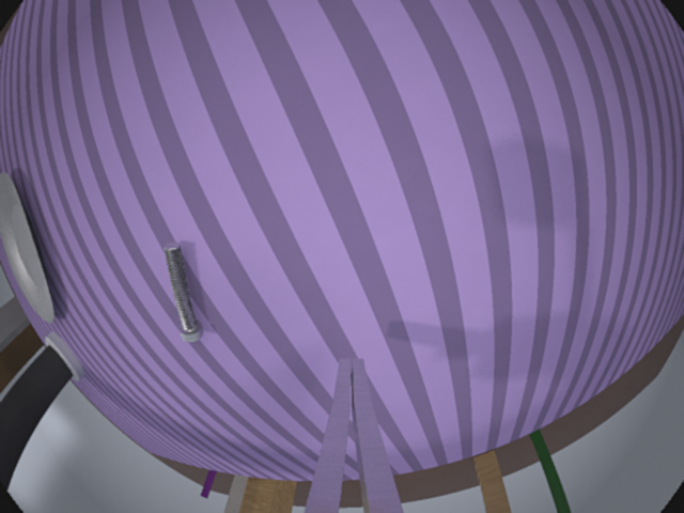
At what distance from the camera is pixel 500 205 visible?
0.10m

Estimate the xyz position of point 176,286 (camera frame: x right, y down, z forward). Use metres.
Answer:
(-0.089, 0.016, 0.117)

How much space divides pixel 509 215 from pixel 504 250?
0.061ft

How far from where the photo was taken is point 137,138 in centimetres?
9.5

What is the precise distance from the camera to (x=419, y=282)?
0.12m

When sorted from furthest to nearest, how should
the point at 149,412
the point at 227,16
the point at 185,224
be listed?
the point at 149,412 > the point at 185,224 > the point at 227,16

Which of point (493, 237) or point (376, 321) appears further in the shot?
point (376, 321)

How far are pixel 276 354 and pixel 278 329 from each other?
0.02 m

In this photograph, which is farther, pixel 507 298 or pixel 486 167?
pixel 507 298

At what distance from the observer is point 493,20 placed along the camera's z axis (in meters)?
0.07

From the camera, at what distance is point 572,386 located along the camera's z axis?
167 mm

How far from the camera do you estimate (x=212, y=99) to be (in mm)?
89

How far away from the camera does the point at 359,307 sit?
0.423ft

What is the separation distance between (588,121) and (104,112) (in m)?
0.28

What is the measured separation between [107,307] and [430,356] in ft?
0.84

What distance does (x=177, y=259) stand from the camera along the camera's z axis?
4.45 inches

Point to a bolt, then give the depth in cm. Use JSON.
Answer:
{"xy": [182, 294], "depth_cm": 12.0}

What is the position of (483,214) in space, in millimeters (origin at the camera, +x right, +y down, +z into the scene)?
(66, -20, 105)
